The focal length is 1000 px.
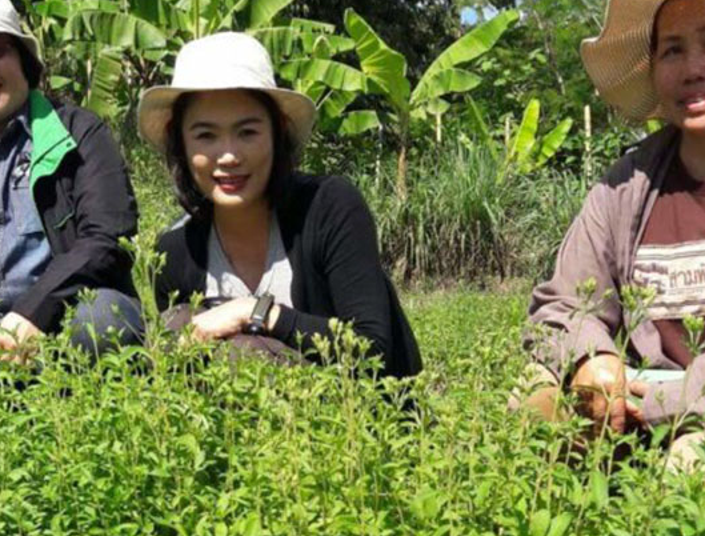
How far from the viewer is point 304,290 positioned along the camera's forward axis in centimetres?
337

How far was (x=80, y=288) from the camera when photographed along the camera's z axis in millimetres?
3482

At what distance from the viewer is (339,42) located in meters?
9.26

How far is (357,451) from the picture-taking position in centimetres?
214

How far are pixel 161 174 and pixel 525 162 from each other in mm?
3623

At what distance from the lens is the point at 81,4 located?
30.1ft

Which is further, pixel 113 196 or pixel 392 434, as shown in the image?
pixel 113 196

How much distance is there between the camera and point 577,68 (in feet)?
36.0

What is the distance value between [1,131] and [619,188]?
2308 millimetres

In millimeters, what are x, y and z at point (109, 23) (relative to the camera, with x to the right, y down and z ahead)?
(-2065, -2083, 8524)

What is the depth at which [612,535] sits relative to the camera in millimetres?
2003

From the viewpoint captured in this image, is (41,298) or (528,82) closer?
(41,298)

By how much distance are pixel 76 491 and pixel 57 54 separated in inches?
361

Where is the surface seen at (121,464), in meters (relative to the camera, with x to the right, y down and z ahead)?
(-0.54, 0.46, 2.35)

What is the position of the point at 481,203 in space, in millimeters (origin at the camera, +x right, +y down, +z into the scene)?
(1147, -574, 8903)

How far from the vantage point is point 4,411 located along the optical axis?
8.64 ft

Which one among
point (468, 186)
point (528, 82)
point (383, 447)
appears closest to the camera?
point (383, 447)

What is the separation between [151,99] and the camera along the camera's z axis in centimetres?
331

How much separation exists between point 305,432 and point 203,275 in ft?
4.17

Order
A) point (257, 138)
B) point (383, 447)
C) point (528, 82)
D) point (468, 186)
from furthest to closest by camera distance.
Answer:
point (528, 82) > point (468, 186) > point (257, 138) > point (383, 447)

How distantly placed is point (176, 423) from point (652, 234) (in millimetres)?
1506

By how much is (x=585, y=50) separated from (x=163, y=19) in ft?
20.8

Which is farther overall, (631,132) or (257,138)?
(631,132)
